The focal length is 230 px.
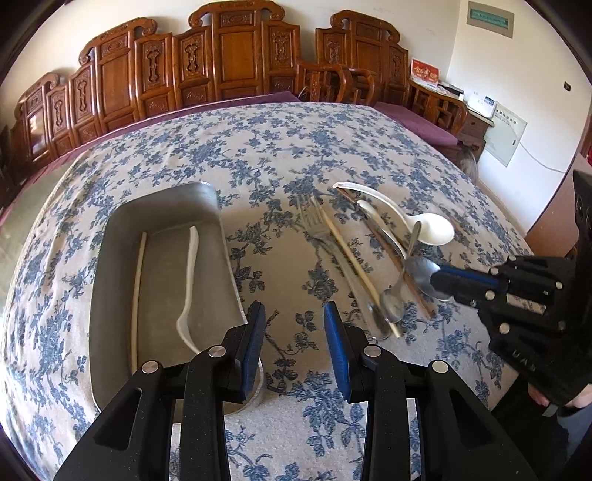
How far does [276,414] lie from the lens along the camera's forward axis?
0.447 ft

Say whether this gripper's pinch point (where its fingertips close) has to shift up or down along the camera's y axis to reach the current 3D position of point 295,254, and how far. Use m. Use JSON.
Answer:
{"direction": "up", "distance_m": 0.033}

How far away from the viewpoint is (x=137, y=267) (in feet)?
0.65

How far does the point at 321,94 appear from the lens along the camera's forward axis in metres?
0.82

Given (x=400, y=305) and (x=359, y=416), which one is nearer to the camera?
(x=359, y=416)

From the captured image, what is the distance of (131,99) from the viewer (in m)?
0.78

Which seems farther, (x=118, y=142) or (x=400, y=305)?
(x=118, y=142)

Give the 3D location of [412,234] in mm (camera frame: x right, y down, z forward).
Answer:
(141, -22, 250)

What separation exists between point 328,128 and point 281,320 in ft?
1.46

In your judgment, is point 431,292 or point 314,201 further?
point 314,201

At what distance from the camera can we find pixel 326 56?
964 mm

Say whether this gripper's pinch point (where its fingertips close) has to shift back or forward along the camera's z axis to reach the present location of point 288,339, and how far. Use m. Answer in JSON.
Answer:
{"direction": "forward", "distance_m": 0.045}

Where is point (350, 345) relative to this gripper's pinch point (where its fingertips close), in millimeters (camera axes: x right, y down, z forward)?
(22, 2, -48)

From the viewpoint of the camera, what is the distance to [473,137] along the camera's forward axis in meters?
1.09

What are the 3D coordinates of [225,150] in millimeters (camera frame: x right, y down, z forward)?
(-126, -182, 365)

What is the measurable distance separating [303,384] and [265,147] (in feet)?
1.20

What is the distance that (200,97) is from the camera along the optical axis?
93.4cm

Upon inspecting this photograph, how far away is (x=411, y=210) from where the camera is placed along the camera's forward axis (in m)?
0.29

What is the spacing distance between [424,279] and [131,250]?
0.948ft

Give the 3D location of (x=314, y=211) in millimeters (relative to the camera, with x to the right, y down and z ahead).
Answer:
(22, -49, 270)

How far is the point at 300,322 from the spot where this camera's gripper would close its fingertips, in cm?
6.0

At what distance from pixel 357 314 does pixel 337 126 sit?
45.0cm

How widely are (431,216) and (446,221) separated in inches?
0.87

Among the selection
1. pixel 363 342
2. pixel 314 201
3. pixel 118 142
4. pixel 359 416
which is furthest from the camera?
pixel 118 142

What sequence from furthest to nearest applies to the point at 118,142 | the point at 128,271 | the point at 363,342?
the point at 118,142, the point at 128,271, the point at 363,342

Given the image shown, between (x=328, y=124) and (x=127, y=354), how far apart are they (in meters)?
0.56

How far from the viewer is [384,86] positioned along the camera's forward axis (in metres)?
1.13
